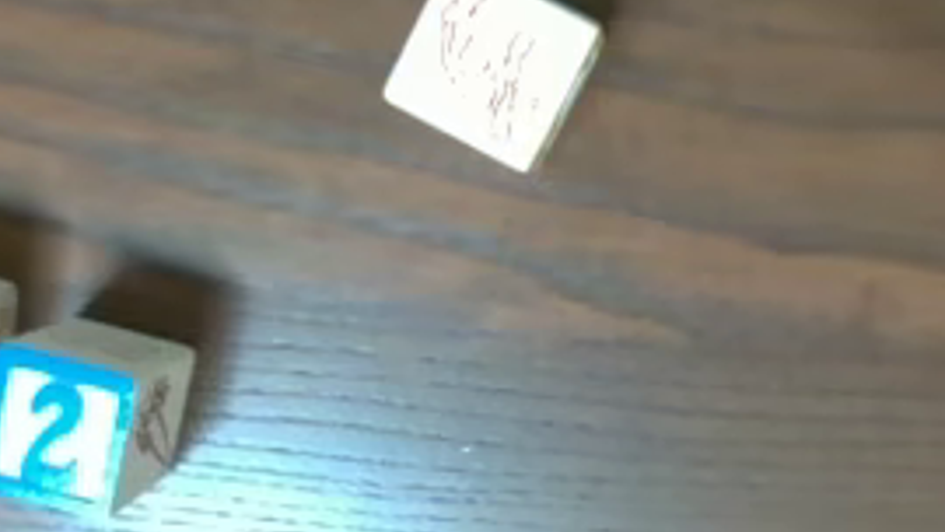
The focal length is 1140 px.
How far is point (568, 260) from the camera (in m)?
0.237
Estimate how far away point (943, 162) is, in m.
0.228
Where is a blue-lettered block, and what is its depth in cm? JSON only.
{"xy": [82, 383], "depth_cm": 21.6}
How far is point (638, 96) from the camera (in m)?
0.233
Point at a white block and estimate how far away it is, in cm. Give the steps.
Position in the image: (495, 61)
Edges: (418, 25), (570, 104)
Span in the image = √((570 − 418)² + (104 − 25)²) = 171 px
Actual span ≈ 3.1 cm
Distance from the camera = focal length × actual span / span in the image = 1140 × 3.1 / 171 = 20.7 cm
